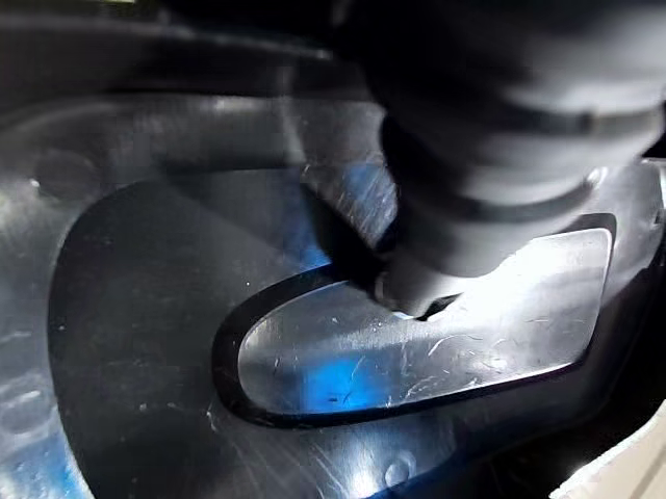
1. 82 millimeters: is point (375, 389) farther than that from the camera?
Yes.
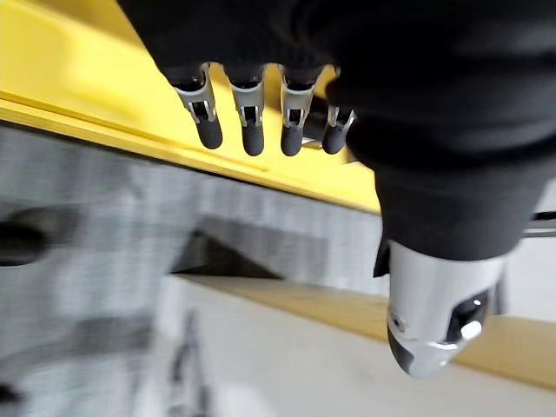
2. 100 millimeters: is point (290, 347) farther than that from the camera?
Yes.
